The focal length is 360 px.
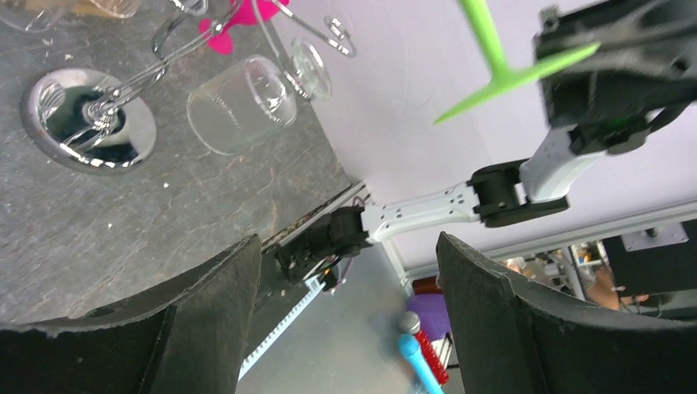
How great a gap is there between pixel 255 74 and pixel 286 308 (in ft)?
1.467

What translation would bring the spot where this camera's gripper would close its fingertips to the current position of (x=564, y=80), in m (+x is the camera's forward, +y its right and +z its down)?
(0.054, 0.123, -0.086)

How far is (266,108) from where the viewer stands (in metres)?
0.293

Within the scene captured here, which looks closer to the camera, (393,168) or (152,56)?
(152,56)

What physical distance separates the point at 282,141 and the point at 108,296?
441mm

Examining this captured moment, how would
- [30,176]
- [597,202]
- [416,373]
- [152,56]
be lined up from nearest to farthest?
1. [30,176]
2. [152,56]
3. [597,202]
4. [416,373]

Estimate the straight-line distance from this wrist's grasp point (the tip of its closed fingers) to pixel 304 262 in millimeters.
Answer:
548

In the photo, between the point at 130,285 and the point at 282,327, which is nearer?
the point at 130,285

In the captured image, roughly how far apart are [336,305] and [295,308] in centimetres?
11.6

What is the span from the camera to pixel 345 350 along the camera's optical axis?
2.333ft

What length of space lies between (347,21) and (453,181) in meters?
0.462

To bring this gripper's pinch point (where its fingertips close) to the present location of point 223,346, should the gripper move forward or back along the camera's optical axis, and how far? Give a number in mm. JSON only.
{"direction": "back", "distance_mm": 46}

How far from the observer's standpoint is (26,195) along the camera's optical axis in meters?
0.386

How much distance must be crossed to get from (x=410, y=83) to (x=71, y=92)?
63.9cm

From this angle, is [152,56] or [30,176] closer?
[30,176]

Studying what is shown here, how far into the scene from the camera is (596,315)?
0.227 ft

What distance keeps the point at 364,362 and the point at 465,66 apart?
0.670m

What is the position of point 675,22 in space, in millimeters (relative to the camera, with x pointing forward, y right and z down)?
(179, 162, -89)

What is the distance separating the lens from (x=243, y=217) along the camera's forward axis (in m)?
0.617

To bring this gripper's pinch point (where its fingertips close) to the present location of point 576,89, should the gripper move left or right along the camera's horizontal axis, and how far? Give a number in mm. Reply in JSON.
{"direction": "right", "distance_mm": 134}

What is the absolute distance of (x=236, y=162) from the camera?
2.108ft

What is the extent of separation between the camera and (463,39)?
2.478 feet

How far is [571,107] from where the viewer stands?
219mm

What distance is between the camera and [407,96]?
848mm

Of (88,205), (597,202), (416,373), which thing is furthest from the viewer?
(416,373)

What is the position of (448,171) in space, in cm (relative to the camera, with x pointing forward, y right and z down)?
(87.2, 23.0, -6.7)

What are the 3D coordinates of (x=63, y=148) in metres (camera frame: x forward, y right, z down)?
(0.417, -0.344, -0.060)
